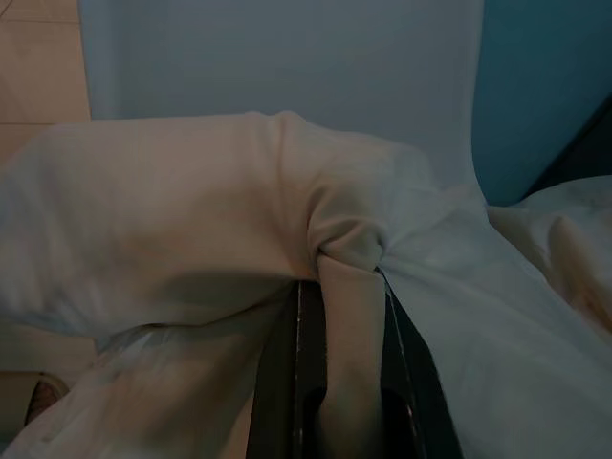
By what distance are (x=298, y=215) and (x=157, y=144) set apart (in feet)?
0.182

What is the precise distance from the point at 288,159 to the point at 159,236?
0.041m

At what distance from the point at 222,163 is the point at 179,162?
1.4 cm

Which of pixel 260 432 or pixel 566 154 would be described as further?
pixel 566 154

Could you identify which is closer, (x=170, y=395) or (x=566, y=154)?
(x=170, y=395)

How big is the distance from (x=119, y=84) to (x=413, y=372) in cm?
30.1

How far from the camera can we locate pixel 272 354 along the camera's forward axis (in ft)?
0.233

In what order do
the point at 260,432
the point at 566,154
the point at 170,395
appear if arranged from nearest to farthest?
the point at 260,432 < the point at 170,395 < the point at 566,154

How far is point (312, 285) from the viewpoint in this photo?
84 millimetres

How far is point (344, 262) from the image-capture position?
0.247ft

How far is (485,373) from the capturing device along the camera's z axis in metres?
0.106

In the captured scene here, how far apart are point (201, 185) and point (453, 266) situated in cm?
8.9

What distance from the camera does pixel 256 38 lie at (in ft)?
0.963

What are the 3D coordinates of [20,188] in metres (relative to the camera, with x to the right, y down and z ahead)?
(-0.090, -0.012, 0.120)

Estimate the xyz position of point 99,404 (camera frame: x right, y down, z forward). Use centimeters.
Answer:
(-5.9, 5.0, 10.9)

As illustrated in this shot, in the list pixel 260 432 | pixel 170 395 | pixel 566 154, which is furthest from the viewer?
pixel 566 154

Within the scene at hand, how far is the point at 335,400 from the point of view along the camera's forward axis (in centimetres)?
6.4

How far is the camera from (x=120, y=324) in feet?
0.372

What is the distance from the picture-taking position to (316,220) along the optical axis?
81 millimetres

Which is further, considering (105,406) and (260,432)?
(105,406)

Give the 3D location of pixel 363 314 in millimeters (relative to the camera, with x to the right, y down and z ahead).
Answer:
(10, 16, 70)

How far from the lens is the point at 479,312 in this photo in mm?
123

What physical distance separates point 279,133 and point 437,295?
0.070 m
